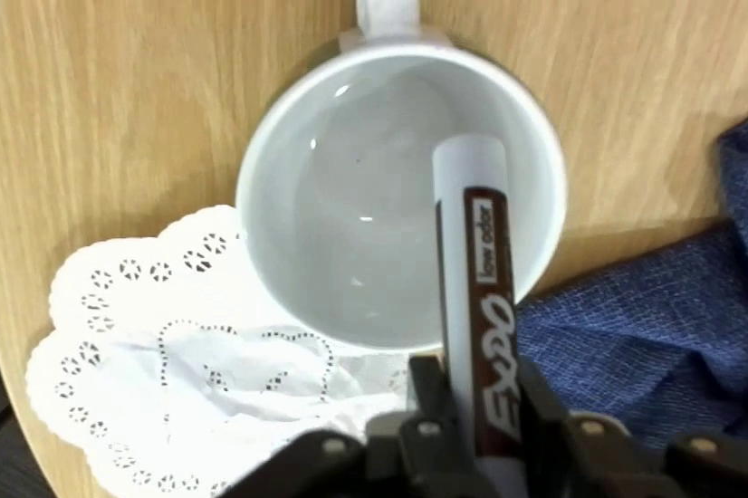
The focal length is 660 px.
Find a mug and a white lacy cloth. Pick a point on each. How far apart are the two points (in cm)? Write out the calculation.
Mug: pixel (332, 193), depth ≈ 32.2 cm
White lacy cloth: pixel (180, 377), depth ≈ 40.1 cm
Offset across the image ≈ 13.3 cm
Depth offset = 40.1 - 32.2 = 7.9 cm
Distance = sqrt(offset across the image^2 + depth offset^2) = sqrt(13.3^2 + 7.9^2) = 15.5 cm
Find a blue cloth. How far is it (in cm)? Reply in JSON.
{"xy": [743, 336], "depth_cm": 34.5}
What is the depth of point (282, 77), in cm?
30.0
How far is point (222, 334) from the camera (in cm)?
38.2
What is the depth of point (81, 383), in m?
0.409
